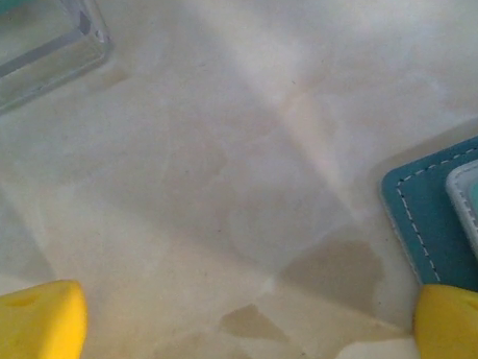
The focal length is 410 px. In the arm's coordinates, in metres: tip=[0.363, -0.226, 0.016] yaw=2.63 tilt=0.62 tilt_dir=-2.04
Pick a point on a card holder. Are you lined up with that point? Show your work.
Card holder: pixel (421, 204)
Spot straight below the gripper: (251, 301)
Offset right in the picture ≈ 0.039 m
Offset up in the picture ≈ 0.023 m
Picture right, in the arm's axes = (cos(yaw), sin(yaw)) = (cos(2.63), sin(2.63)) = (-0.872, 0.490)
Picture up, in the arm's axes = (-sin(yaw), cos(yaw)) = (-0.490, -0.872)
Move = offset right · picture right + offset up · picture up = 0.039 · (-0.872, 0.490) + 0.023 · (-0.490, -0.872) = (-0.045, -0.001) m
New position = tip + move = (0.363, -0.226) + (-0.045, -0.001) = (0.318, -0.227) m
Length of the move = √((-0.045)² + (-0.001)²) = 0.045 m
Lined up (within 0.02 m)? 0.045 ≥ 0.02, so no
